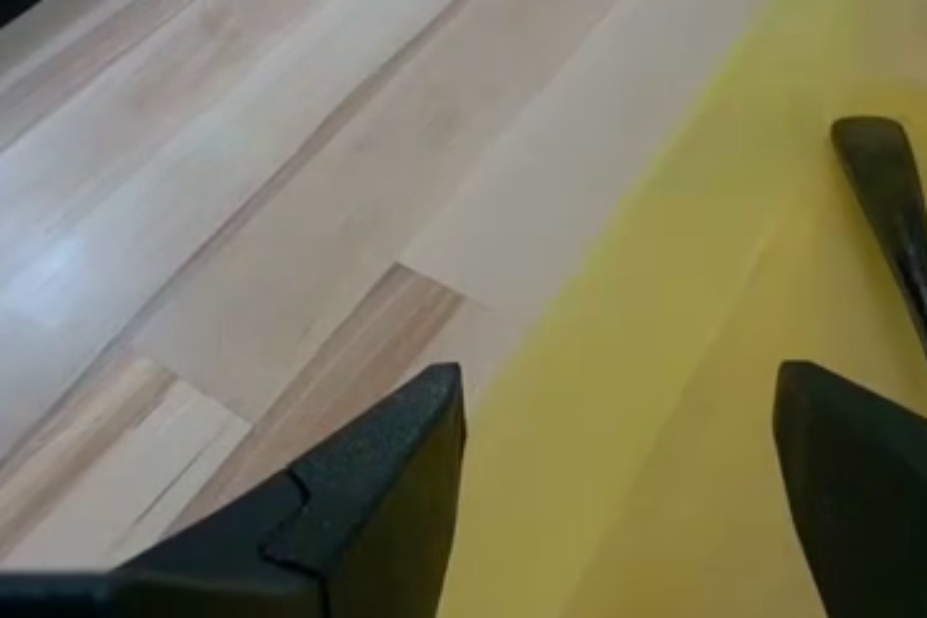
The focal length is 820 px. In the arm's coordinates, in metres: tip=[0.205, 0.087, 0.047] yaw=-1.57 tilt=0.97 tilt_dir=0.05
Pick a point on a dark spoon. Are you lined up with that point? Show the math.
Dark spoon: at (870, 135)
Going straight down, the gripper lands at: (623, 547)
Gap right in the image ≈ 0.071 m
Gap up in the image ≈ 0.105 m
Image right, in the arm's axes = (cos(yaw), sin(yaw)) = (cos(-1.57), sin(-1.57)) = (0.001, -1.000)
Image up, in the arm's axes = (-sin(yaw), cos(yaw)) = (1.000, 0.001)
Move = gap right · image right + gap up · image up = 0.071 · (0.001, -1.000) + 0.105 · (1.000, 0.001) = (0.105, -0.071) m
New position = tip + move = (0.205, 0.087) + (0.105, -0.071) = (0.310, 0.016) m
Distance to move = √(0.105² + (-0.071)²) = 0.127 m
Lined up (within 0.02 m)? 0.127 ≥ 0.02, so no
